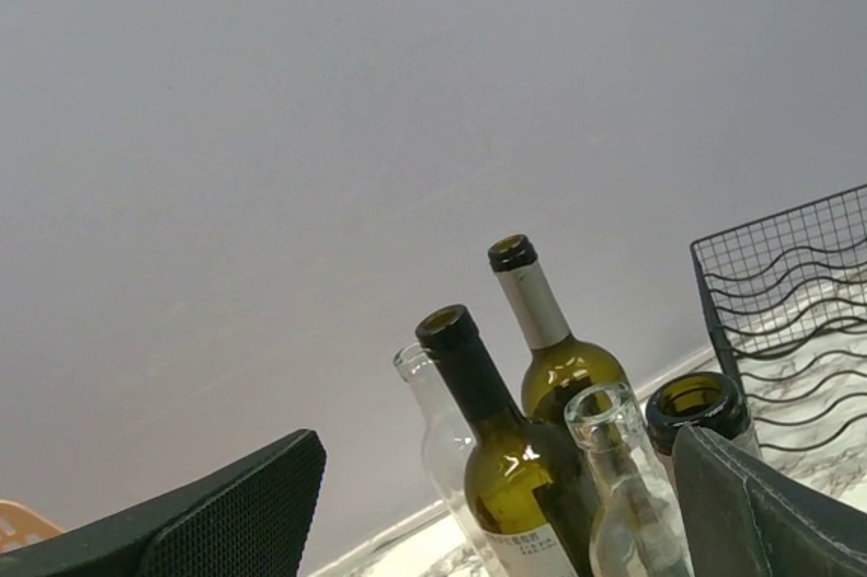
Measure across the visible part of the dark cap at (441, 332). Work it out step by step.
Physical size ≈ 2.8 cm
Edges: (420, 343), (472, 319)
Apparent size = √((472 − 420)² + (343 − 319)²) = 57 px
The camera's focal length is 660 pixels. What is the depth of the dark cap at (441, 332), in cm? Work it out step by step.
Depth = focal length × physical size / apparent size = 660 × 2.8 / 57 = 32.4 cm
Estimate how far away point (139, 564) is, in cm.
7.8
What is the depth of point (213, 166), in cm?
55.9
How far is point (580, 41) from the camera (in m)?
0.622
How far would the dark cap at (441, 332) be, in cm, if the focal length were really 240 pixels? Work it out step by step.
Depth = focal length × physical size / apparent size = 240 × 2.8 / 57 = 11.8 cm
